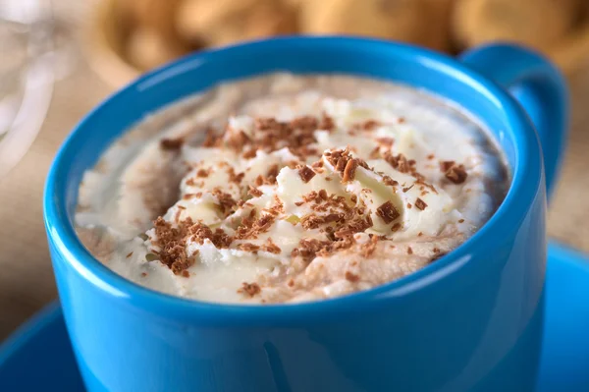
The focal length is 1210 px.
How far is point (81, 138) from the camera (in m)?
0.23
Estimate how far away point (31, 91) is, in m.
0.39
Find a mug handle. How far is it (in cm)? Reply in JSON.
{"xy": [529, 94], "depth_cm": 26.9}
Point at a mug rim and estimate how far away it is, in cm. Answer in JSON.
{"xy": [314, 308], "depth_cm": 18.8}
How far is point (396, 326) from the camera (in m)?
0.19
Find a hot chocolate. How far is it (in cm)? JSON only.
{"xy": [291, 189], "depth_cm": 21.6}
